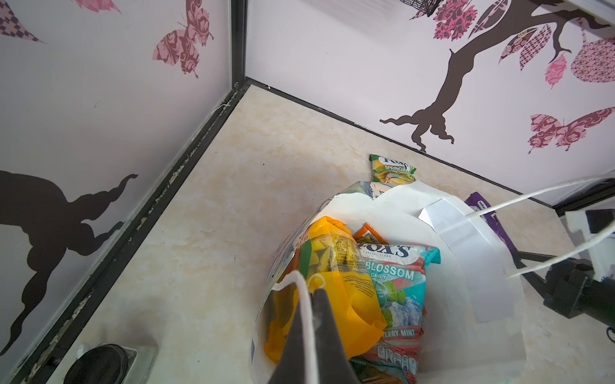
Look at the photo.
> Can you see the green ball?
No.
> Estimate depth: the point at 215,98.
Its depth is about 23.3 inches.
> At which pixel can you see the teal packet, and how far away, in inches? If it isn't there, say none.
396,285, 9.5 inches
